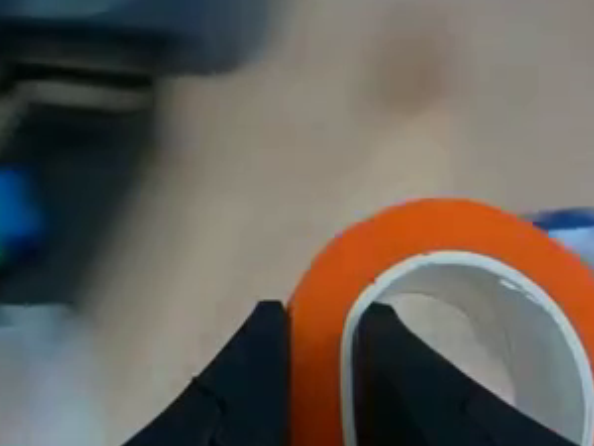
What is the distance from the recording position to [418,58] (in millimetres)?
348

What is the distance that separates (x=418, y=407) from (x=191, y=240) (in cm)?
22.3

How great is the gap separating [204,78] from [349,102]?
0.263ft

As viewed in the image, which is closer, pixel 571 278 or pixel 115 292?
pixel 571 278

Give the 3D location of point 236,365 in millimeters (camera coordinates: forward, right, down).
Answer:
(80, -8, 18)

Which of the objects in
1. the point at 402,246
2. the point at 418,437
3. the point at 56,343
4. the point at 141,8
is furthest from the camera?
the point at 141,8

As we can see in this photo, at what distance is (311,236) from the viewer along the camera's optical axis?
0.28 metres

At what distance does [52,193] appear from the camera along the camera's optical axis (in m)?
0.30

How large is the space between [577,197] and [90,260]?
0.714ft

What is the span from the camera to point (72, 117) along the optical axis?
33.1 cm

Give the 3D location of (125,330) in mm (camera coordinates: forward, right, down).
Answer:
(261, -71, 44)

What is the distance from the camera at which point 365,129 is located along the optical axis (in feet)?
1.05

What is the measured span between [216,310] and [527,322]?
0.556ft

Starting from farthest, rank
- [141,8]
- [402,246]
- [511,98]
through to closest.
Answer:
[511,98] > [141,8] > [402,246]

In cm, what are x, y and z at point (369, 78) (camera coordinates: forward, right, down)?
(34.1, 3.7, -7.6)

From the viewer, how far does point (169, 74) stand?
299 millimetres

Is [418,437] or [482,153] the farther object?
[482,153]

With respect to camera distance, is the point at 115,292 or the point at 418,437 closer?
the point at 418,437

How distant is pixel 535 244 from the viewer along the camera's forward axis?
114 millimetres

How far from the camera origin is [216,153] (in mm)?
315

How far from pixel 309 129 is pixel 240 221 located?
0.06 m

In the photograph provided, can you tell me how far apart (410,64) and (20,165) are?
209 mm

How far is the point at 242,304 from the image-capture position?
0.27m
